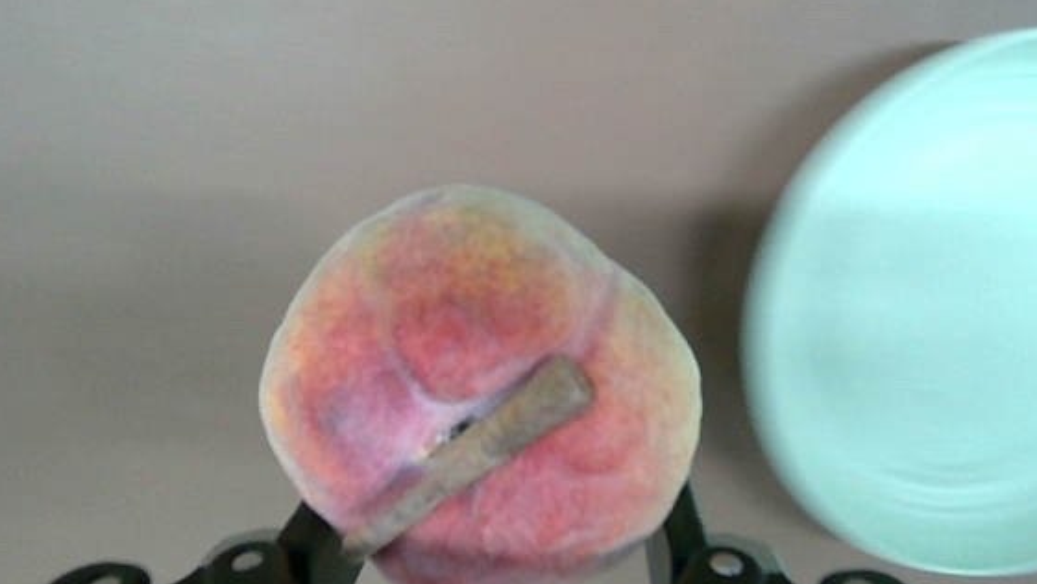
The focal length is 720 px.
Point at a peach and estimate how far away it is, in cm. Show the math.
Pixel: (463, 285)
Endpoints: (325, 254), (636, 544)
Size in the image = √((636 − 325)² + (544 − 254)²) = 425 px
True size ≈ 7.0 cm
Distance from the camera = focal length × true size / size in the image = 720 × 7.0 / 425 = 11.9 cm
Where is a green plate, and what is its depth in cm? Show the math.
Pixel: (943, 339)
Endpoints: (943, 52), (943, 570)
Size in the image = 570 − 52 = 518 px
True size ≈ 21.6 cm
Distance from the camera = focal length × true size / size in the image = 720 × 21.6 / 518 = 30.0 cm
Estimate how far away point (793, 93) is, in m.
0.283
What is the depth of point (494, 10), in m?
0.269
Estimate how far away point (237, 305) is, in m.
0.280
